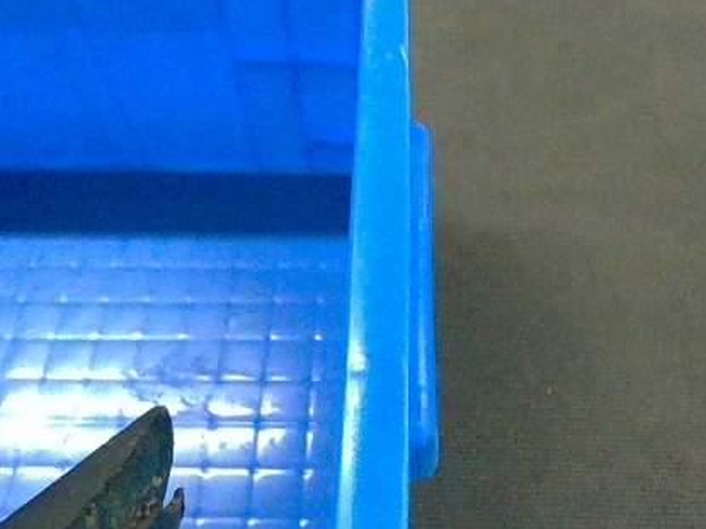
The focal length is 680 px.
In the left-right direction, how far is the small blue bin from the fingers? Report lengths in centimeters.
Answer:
left by 15.5 centimeters
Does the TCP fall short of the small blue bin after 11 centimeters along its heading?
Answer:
yes
